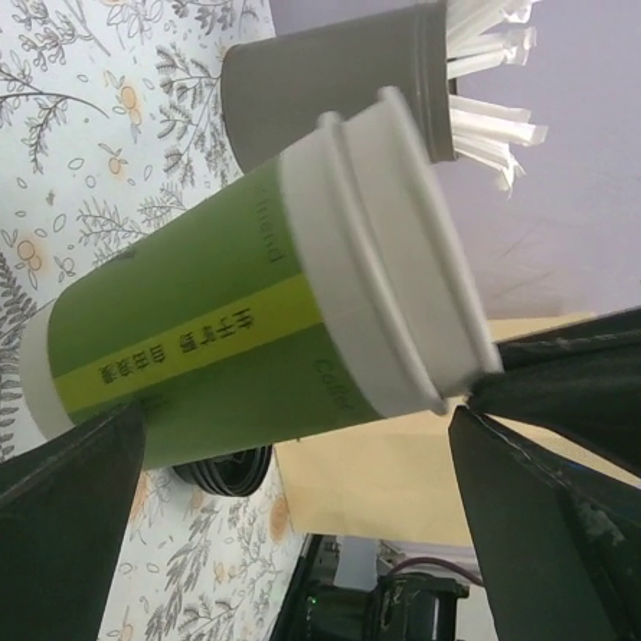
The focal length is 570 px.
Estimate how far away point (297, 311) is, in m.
0.125
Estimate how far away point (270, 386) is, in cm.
13.5
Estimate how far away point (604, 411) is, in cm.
13.5
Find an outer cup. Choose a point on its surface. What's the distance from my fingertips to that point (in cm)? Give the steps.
Where the fingertips would meet: pixel (297, 419), depth ≈ 14.9 cm
Outer cup: pixel (283, 79), depth ≈ 38.8 cm
Ahead = object depth − fingertip depth = 38.8 − 14.9 = 23.9 cm
Right of the fingertips ≈ -1.2 cm
Down from the fingertips ≈ -20.5 cm
Distance = √(ahead² + right² + down²) = √(23.9² + (-1.2)² + (-20.5)²) = 31.5 cm
